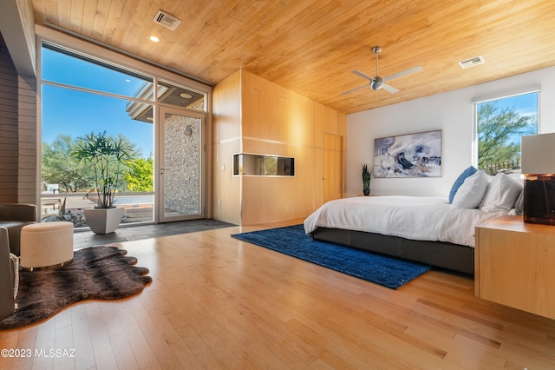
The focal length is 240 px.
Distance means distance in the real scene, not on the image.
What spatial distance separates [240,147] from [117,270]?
2.98 metres

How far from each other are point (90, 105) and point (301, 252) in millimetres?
4293

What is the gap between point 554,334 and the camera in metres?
1.36

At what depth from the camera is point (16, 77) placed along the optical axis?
12.2 ft

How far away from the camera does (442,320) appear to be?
59.2 inches

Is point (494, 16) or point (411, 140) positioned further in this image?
point (411, 140)

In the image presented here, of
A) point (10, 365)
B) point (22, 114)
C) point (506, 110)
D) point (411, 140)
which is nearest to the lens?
point (10, 365)

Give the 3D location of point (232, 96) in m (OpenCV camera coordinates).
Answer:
(-0.90, -1.77, 4.89)

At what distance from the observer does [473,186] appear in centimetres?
236

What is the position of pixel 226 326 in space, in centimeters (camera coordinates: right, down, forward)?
(-30, 83, 143)

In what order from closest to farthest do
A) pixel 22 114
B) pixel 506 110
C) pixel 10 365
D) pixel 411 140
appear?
pixel 10 365, pixel 22 114, pixel 506 110, pixel 411 140

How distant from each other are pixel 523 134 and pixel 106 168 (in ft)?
24.7

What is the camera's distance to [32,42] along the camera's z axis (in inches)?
131

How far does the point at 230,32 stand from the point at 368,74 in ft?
8.92

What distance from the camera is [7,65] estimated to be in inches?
145

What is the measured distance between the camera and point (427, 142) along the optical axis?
5.52 m

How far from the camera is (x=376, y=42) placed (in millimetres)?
3609

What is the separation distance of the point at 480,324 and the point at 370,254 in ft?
4.58

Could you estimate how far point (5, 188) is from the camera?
3.62 metres

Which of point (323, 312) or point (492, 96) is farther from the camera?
point (492, 96)

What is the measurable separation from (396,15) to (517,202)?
8.22 feet

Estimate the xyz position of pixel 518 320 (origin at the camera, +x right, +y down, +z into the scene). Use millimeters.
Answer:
(1490, 835, 1505)

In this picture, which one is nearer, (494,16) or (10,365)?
(10,365)
